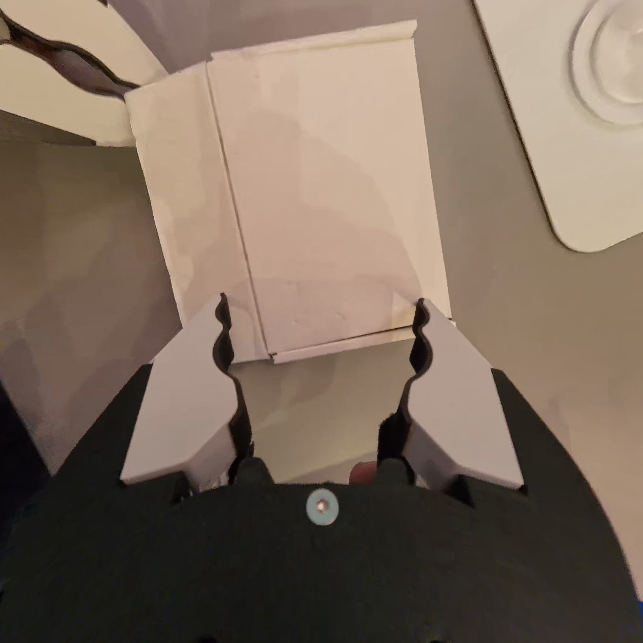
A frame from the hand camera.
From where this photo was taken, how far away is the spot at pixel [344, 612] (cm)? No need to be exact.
~4cm
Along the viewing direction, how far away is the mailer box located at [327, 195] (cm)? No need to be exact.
~14cm
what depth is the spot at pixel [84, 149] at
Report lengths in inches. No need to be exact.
~7in
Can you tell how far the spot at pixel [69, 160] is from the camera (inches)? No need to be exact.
~7in
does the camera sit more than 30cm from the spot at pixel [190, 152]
no
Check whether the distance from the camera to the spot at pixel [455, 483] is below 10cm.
yes
